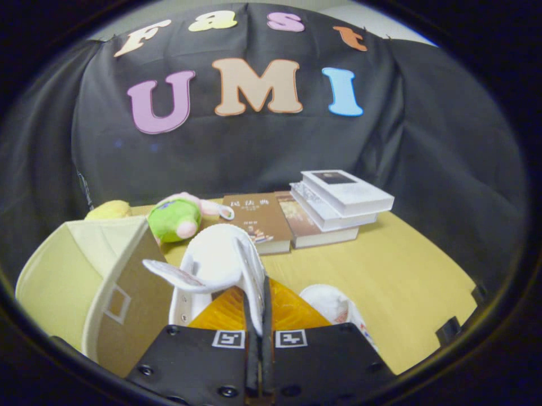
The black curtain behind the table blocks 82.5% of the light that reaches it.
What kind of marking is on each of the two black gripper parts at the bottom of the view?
Black-and-white square fiducial markers
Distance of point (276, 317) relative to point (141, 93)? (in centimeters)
85.4 cm
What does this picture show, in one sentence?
It shows a gripper's wide-angle view of a yellow table with books, a plush toy and a fabric bin in front of a black curtain with colorful letters.
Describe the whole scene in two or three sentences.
A fisheye camera looks over a gripper at a yellow table holding an open fabric bin, a green and pink plush toy, several books and some white objects. Behind the table hangs a dark cloth decorated with colorful letters that spell "Fast UMI".
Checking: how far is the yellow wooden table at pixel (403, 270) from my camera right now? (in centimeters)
30.0 cm
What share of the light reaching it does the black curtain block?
82.5%
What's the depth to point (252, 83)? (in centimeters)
55.4 cm
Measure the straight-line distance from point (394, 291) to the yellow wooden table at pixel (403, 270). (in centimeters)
7.5 cm
